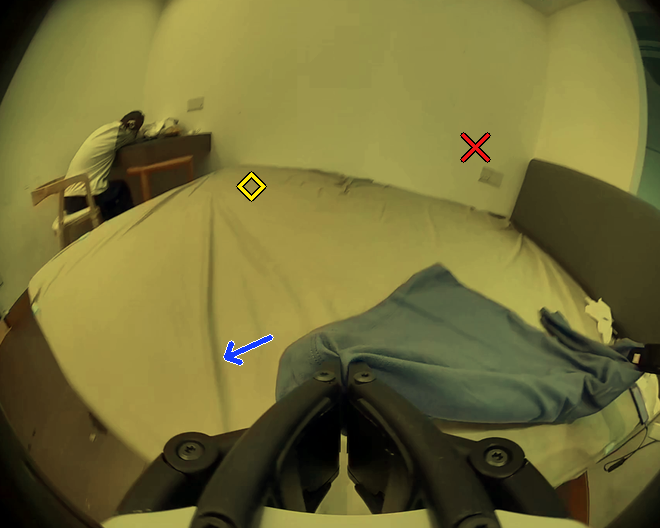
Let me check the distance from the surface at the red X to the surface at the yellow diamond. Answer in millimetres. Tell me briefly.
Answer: It's about 1340 millimetres.
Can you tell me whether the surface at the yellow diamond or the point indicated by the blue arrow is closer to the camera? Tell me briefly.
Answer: Pretty sure it's the point indicated by the blue arrow.
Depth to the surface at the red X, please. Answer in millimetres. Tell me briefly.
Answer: Approximately 1071 millimetres.
